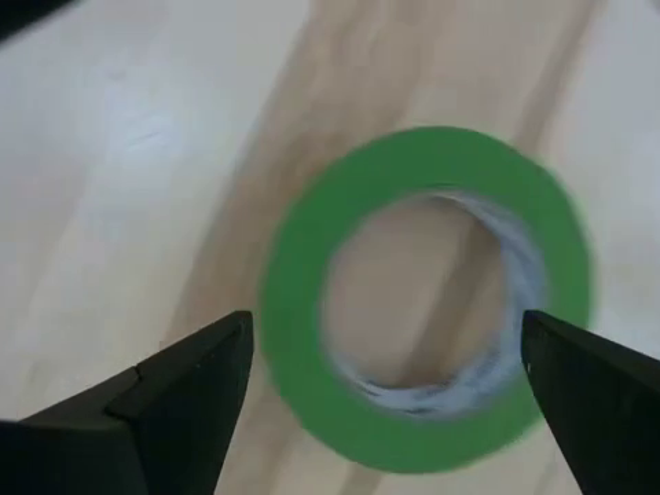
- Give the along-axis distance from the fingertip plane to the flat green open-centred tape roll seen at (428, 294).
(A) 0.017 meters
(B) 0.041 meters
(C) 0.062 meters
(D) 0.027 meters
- (C) 0.062 meters
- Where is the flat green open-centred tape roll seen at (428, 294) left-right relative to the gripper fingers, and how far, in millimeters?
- 20 millimeters right
